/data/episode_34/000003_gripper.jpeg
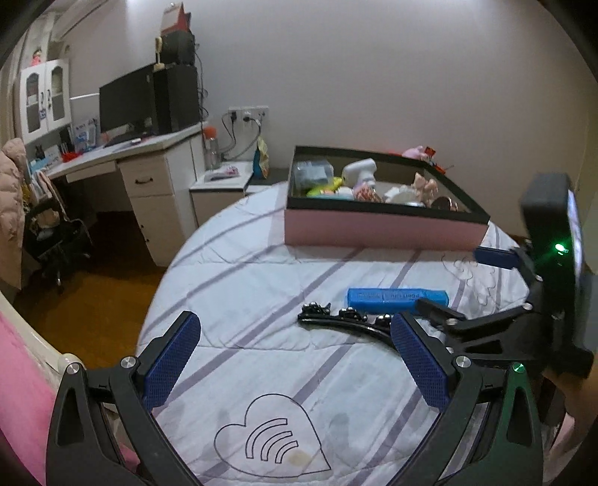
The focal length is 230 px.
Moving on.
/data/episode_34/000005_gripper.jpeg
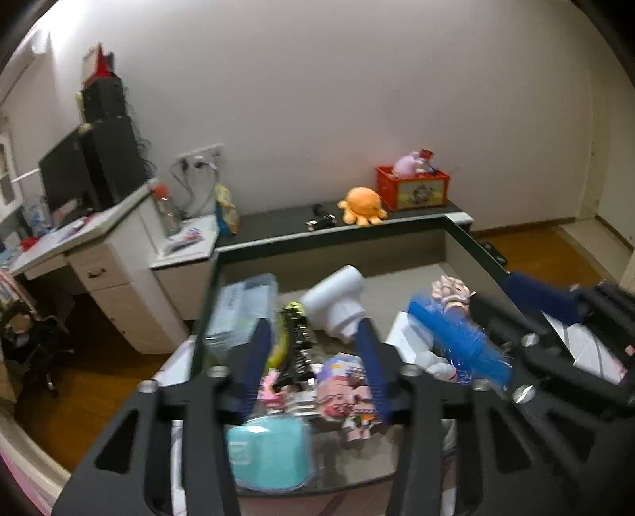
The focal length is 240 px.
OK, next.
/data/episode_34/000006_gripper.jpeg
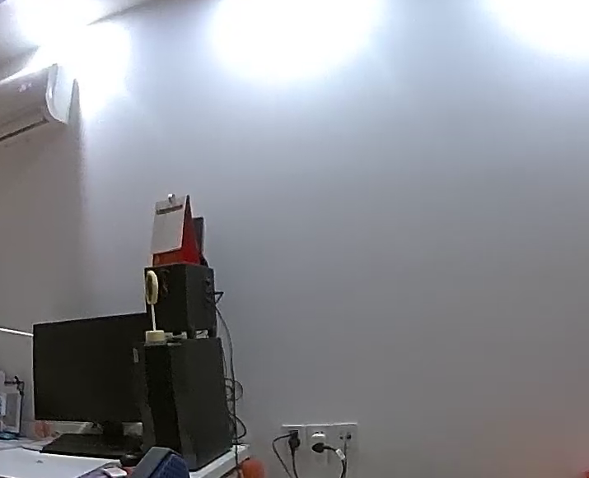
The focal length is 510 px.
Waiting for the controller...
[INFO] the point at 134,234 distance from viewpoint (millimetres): 1821
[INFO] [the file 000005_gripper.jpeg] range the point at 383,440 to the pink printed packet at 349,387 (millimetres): 54
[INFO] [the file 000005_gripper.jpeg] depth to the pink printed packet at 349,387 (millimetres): 137
